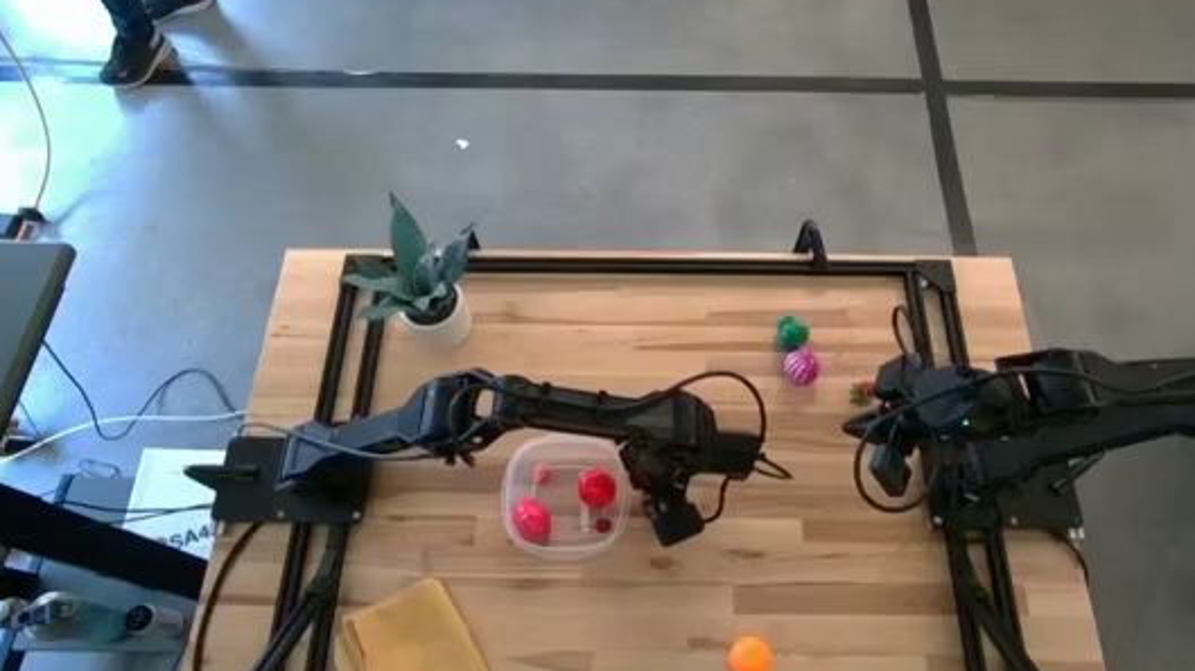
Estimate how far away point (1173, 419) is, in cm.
80.8
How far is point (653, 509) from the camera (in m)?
0.954
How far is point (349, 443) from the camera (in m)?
0.865
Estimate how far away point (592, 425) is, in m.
0.770
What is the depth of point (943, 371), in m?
0.705
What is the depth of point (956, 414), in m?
0.686
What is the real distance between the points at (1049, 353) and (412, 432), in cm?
66.5
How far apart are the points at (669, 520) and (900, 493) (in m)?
0.285
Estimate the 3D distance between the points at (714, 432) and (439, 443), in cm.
31.4
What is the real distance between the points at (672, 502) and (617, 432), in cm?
19.1
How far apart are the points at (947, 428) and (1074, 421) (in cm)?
12.0
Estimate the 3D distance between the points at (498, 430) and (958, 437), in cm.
49.2
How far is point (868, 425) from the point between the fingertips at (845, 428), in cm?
4.7
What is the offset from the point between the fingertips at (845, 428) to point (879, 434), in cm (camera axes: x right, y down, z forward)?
1.6, 0.3, -7.7
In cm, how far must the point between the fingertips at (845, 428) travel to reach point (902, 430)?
8.9
